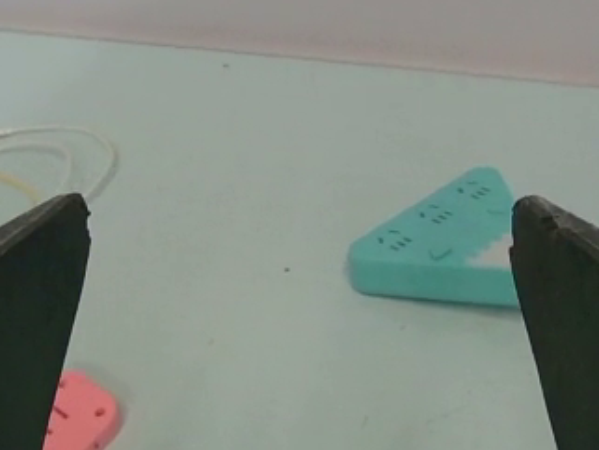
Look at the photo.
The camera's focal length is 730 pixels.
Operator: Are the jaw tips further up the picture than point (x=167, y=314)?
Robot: Yes.
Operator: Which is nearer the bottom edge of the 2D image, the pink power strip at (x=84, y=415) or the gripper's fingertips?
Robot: The pink power strip at (x=84, y=415) is nearer the bottom of the 2D image than the gripper's fingertips.
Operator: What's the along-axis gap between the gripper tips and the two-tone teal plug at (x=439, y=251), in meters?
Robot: Estimated 0.163 m.
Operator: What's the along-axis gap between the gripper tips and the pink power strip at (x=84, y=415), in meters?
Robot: Estimated 0.058 m.
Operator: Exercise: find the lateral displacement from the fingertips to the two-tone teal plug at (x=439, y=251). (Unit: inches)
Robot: Estimate: 3.7 in right.
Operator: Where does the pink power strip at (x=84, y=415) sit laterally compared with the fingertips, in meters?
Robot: From here, 0.129 m left.
